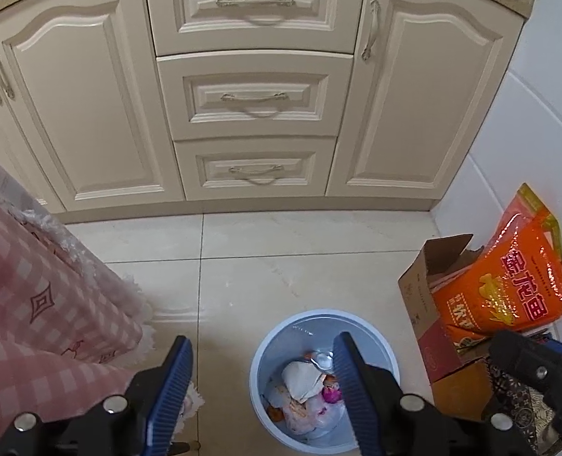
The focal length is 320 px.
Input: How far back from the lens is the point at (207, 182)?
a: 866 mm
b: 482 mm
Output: a: 866 mm
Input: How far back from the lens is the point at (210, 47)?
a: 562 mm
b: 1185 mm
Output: a: 562 mm
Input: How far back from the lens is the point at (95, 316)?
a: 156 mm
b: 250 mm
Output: b: 250 mm
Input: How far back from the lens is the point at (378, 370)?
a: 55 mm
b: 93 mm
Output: b: 93 mm
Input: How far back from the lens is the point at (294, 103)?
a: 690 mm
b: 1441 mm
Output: a: 690 mm
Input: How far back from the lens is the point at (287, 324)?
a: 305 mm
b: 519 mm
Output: b: 519 mm
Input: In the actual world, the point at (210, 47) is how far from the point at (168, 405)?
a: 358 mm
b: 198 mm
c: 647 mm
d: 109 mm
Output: c: 647 mm
